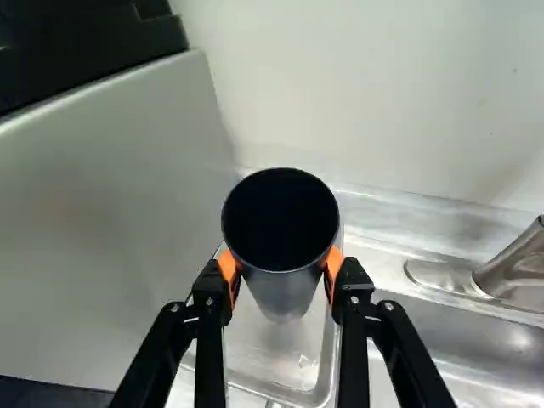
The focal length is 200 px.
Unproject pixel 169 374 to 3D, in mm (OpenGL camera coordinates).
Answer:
(-56, -82, -101)

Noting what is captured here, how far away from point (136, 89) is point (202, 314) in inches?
8.12

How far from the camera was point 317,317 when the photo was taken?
323 millimetres

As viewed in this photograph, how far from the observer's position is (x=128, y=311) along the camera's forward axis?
0.744ft

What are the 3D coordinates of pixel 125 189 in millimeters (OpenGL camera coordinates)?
(-150, 22, -196)

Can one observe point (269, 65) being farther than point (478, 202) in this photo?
No

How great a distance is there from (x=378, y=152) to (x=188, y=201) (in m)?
0.322

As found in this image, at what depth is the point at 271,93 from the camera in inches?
13.42

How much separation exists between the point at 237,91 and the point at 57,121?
0.275 meters

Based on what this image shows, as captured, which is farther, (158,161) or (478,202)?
(478,202)

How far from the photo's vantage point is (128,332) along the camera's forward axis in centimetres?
23.1

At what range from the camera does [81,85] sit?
15.8 centimetres

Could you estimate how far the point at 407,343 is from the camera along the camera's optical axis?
3.83 inches

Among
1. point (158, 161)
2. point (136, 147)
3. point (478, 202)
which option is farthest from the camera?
point (478, 202)

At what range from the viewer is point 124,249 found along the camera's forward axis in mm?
208

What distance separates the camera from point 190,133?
0.265 metres

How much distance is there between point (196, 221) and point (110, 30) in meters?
0.227

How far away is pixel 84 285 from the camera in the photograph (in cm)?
17.6

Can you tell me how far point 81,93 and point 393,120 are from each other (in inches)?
14.50

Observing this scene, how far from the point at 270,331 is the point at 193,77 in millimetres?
368

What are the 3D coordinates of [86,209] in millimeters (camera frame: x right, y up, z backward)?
(-161, 2, -167)

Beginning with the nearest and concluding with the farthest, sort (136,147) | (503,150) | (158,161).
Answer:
(136,147)
(158,161)
(503,150)
